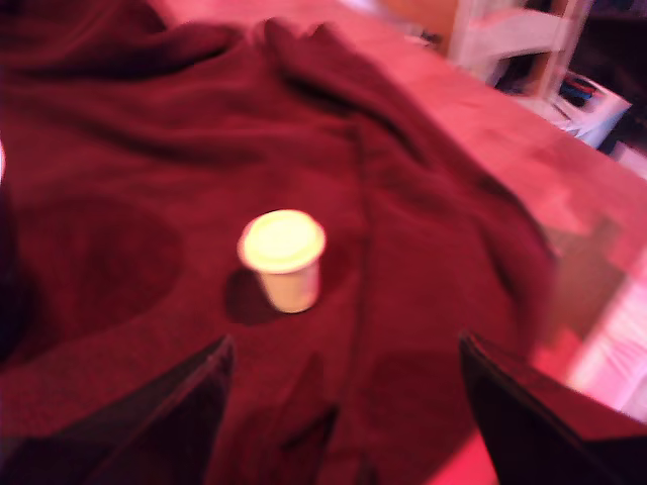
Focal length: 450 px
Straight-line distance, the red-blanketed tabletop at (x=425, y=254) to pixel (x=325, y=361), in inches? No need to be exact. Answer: The segment joining the red-blanketed tabletop at (x=425, y=254) and pixel (x=325, y=361) has a length of 4 in.
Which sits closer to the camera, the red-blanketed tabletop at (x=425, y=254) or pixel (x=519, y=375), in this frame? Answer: Checking the red-blanketed tabletop at (x=425, y=254) against pixel (x=519, y=375), the one with less depth is pixel (x=519, y=375).
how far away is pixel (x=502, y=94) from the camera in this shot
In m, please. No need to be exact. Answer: Seen from the camera, pixel (x=502, y=94) lies at a depth of 0.51 m.
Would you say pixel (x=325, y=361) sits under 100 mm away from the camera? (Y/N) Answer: N
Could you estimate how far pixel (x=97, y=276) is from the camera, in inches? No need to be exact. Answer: From the viewpoint of this photo, pixel (x=97, y=276) is 8 in away.
